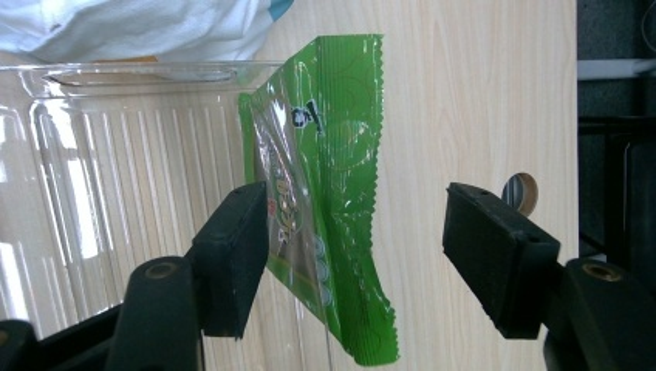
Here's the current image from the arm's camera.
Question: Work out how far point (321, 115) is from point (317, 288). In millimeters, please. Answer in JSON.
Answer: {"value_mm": 66}

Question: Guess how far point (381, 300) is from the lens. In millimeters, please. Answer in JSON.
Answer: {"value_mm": 114}

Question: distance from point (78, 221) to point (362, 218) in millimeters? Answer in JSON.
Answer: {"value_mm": 198}

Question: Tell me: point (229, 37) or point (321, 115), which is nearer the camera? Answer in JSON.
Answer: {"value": "point (321, 115)"}

